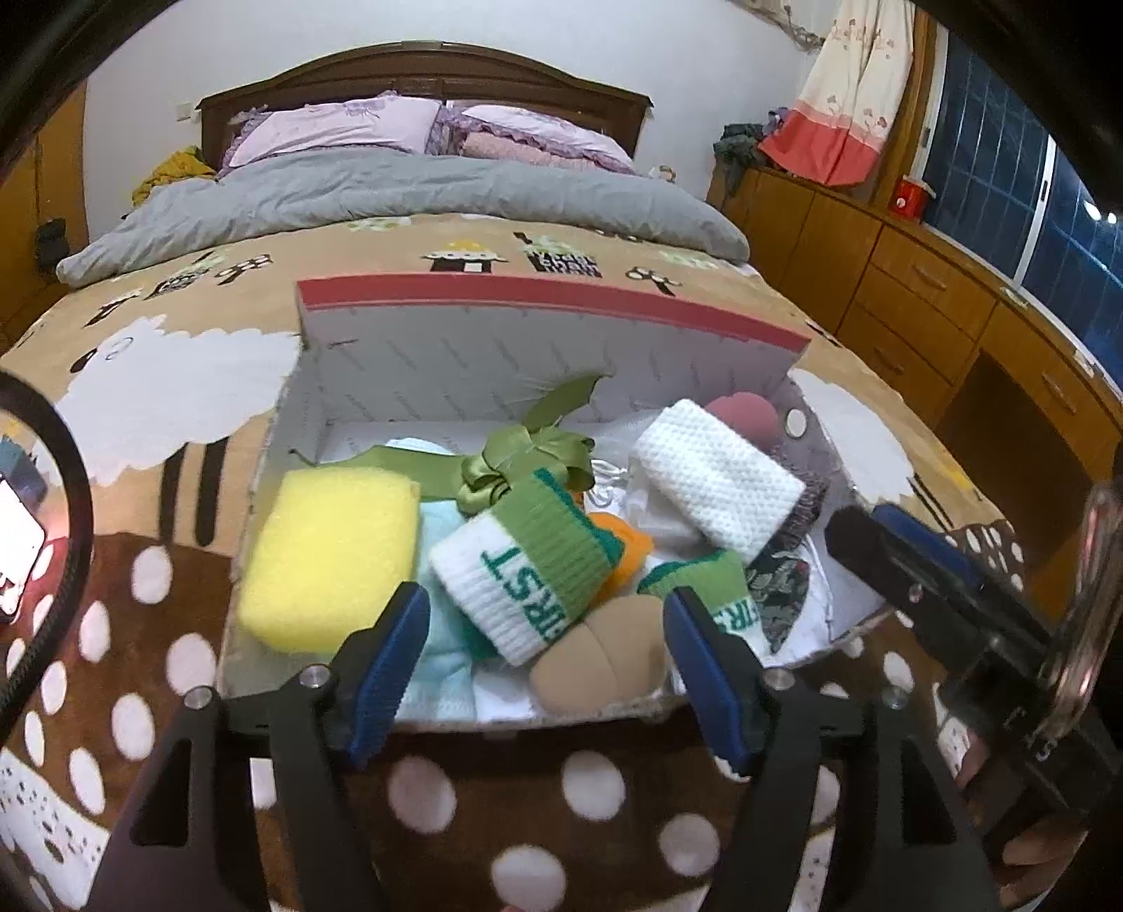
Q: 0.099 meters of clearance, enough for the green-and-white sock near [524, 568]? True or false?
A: True.
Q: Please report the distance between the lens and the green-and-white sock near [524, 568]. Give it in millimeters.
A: About 129 millimeters from the camera.
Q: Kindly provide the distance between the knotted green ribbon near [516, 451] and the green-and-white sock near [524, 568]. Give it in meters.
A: Approximately 0.058 meters.
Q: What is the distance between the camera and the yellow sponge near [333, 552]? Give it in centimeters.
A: 12.5 centimeters from the camera.
